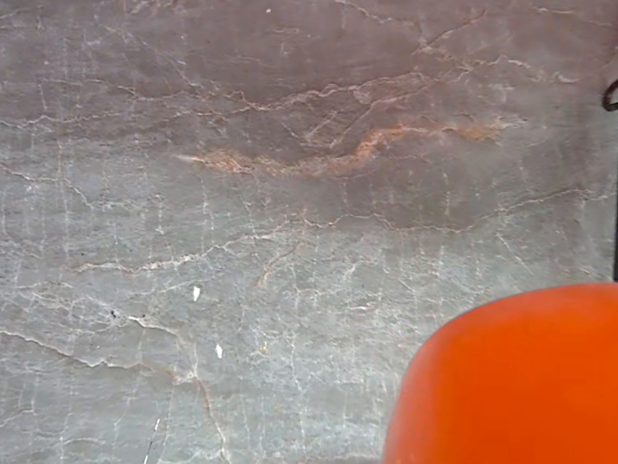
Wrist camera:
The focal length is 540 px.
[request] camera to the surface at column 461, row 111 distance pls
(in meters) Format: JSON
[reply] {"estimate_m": 0.295}
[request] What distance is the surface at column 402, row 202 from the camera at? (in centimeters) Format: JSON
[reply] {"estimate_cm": 28.8}
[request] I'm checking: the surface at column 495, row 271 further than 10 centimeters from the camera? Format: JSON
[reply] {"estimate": true}
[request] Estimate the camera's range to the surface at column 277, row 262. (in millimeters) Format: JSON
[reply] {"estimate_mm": 282}
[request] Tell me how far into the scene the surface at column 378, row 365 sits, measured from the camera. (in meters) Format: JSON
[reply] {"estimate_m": 0.276}
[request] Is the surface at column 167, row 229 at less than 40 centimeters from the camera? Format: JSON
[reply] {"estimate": true}
